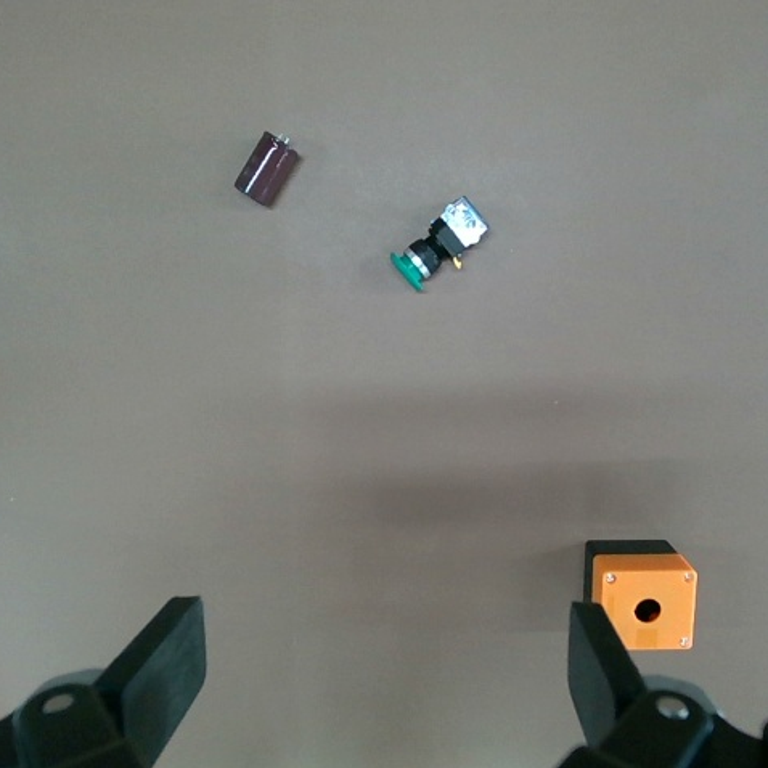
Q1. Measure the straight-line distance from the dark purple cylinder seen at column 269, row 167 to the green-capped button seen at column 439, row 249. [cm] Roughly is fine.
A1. 15 cm

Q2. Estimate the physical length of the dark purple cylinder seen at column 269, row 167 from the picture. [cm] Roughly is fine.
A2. 5 cm

